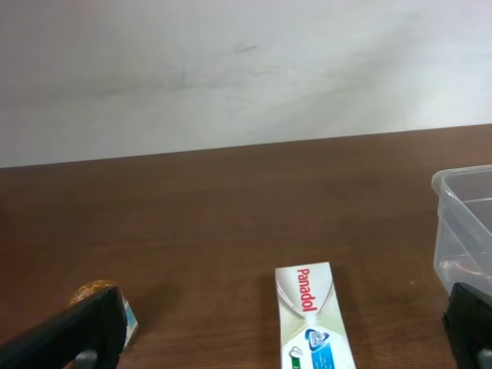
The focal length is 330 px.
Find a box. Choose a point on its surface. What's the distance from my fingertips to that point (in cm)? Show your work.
Where the fingertips would meet: pixel (285, 303), depth ≈ 9.5 cm
Box: pixel (314, 336), depth ≈ 23.9 cm
Ahead = object depth - fingertip depth = 23.9 - 9.5 = 14.4 cm
Right of the fingertips ≈ 1.9 cm
Down from the fingertips ≈ 7.5 cm
Straight-line distance = sqrt(ahead^2 + right^2 + down^2) = sqrt(14.4^2 + 1.9^2 + 7.5^2) = 16.3 cm
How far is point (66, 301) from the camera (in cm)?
31.9
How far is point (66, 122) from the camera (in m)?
0.574
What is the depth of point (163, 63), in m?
0.538
